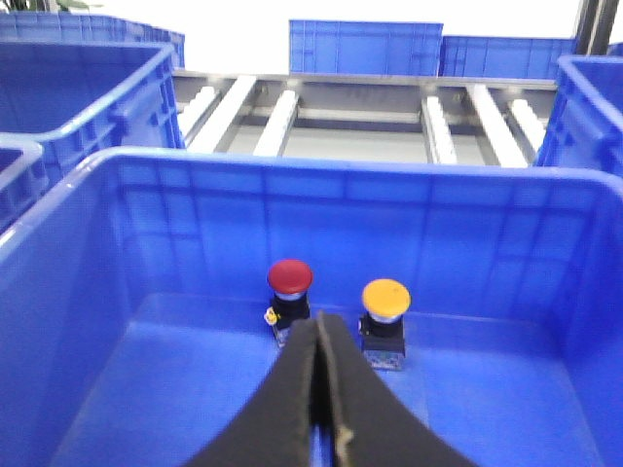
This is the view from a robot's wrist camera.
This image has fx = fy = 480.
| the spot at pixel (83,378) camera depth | 15.0 in |
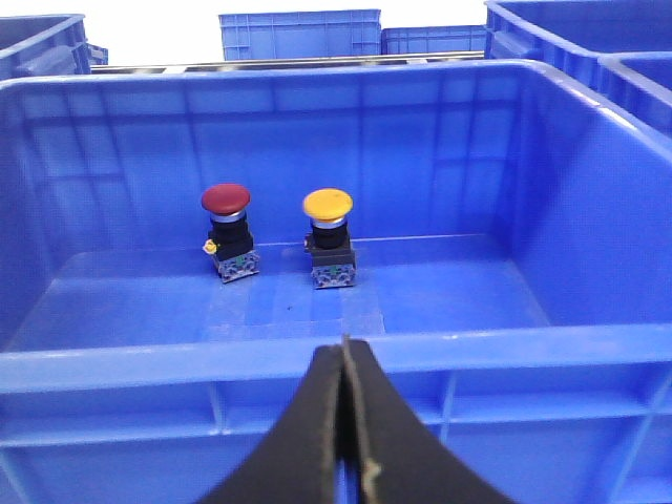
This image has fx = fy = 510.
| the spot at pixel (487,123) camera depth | 16.8 in |
